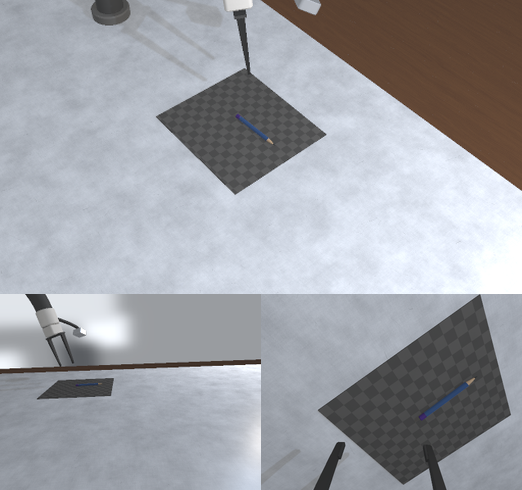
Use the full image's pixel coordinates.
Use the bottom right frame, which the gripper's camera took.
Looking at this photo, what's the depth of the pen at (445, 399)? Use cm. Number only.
23.3
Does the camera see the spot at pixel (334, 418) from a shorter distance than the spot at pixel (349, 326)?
nope
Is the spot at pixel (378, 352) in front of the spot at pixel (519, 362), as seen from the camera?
yep
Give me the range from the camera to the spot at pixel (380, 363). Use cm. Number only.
19.7
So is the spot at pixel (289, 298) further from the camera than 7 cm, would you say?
yep
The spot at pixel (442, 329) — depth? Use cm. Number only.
19.4
